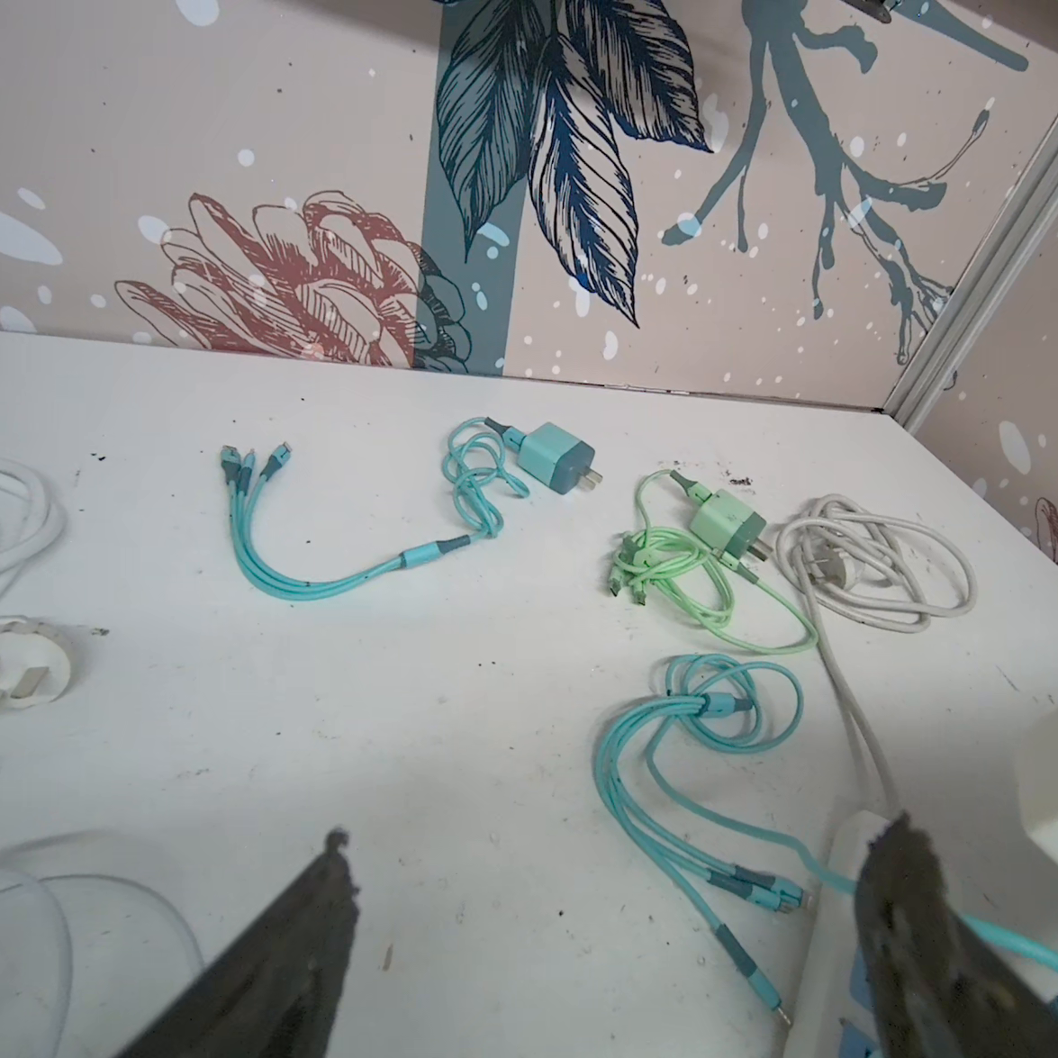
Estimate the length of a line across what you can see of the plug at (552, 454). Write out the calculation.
Actual size ≈ 8.0 cm
Edge pixels: (508, 425), (596, 484)
Apparent size = √((596 - 508)² + (484 - 425)²) = 106 px
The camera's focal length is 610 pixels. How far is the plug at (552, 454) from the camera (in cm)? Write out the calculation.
Depth = focal length · actual size / apparent size = 610 · 8.0 / 106 = 46.0 cm
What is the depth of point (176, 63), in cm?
39.9
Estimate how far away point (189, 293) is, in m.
0.476
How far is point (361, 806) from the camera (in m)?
0.259
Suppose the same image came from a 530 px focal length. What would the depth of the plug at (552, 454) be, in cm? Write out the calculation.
Depth = focal length · actual size / apparent size = 530 · 8.0 / 106 = 40.0 cm
